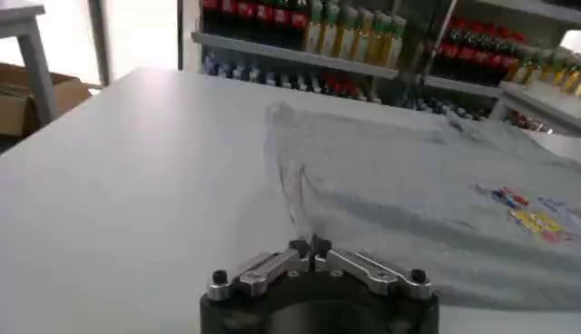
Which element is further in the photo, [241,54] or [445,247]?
[241,54]

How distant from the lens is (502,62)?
4.373 feet

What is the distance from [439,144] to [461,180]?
0.108 metres

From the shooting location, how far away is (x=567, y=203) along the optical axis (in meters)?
0.398

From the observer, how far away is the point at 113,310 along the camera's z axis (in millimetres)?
175

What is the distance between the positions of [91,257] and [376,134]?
391 millimetres

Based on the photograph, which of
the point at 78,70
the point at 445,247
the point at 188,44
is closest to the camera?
the point at 445,247

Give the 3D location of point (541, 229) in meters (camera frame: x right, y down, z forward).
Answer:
(0.277, 0.064, 0.328)

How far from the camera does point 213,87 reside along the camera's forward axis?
20.63 inches

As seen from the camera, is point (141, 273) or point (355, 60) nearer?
point (141, 273)

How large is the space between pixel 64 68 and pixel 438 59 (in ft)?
7.012

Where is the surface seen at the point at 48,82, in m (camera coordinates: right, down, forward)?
(-0.749, -0.274, 0.916)

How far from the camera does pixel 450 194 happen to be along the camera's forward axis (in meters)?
0.358

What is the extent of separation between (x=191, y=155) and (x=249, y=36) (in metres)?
1.043

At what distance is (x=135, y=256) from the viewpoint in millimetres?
209

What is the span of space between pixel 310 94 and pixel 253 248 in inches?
16.21

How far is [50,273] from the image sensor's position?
7.35 inches

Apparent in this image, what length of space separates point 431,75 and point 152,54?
1.563m

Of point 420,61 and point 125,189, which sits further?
point 420,61

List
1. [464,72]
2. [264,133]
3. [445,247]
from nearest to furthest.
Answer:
[445,247]
[264,133]
[464,72]

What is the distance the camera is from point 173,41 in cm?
176.2

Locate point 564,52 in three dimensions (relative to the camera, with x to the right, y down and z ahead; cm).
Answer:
(130.0, -56.6, 142.2)

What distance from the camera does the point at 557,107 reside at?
0.987 meters
